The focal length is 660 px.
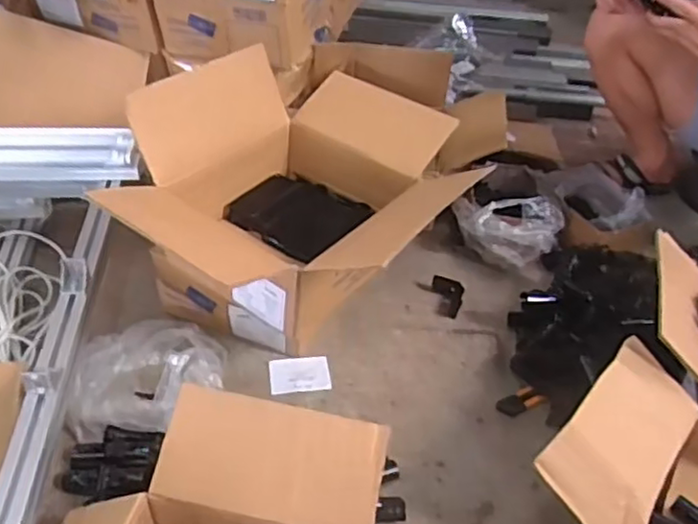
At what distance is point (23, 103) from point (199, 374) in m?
0.831

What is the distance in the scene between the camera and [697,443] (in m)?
0.901

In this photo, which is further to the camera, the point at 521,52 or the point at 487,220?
the point at 521,52

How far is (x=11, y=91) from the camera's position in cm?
137.5

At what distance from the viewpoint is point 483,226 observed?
1.260m

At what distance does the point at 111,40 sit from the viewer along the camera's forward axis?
138.0cm

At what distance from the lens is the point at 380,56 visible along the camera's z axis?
1.470 metres

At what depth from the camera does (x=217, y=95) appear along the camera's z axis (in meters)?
1.045

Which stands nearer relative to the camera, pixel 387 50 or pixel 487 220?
pixel 487 220

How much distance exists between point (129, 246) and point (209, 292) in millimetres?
248

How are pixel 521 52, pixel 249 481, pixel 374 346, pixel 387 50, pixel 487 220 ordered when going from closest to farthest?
pixel 249 481 → pixel 374 346 → pixel 487 220 → pixel 387 50 → pixel 521 52

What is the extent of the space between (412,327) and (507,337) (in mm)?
166

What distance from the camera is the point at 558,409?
1.007 metres

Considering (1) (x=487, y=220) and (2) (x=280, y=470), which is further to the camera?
(1) (x=487, y=220)

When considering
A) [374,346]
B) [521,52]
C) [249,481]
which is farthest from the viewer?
[521,52]

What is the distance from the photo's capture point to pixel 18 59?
135.4 cm

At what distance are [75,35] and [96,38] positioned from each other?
41 mm

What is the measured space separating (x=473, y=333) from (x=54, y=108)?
99.8 cm

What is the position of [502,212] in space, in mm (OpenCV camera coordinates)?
(293, -94, 1252)

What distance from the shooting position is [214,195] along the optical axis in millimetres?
1099

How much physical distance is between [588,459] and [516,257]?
55.4 centimetres

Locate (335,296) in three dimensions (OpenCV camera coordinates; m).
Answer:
(-0.021, 0.052, 1.012)

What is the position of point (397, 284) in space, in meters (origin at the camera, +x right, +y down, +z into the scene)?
(0.092, 0.043, 1.255)
